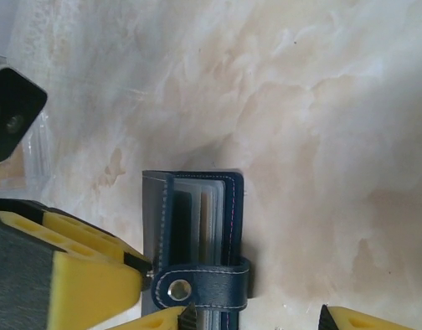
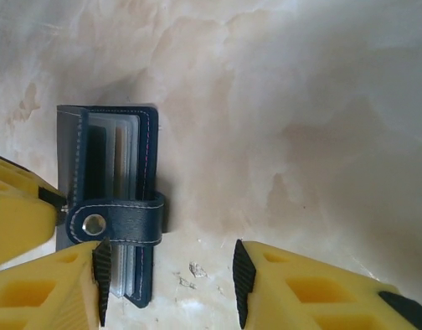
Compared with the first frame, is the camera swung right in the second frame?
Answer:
yes
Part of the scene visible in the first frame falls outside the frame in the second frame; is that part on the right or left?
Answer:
left
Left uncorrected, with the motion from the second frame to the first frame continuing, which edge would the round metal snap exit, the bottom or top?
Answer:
bottom
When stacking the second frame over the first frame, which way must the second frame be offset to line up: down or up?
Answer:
down
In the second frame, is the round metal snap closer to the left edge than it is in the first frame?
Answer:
yes
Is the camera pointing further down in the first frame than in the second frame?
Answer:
no
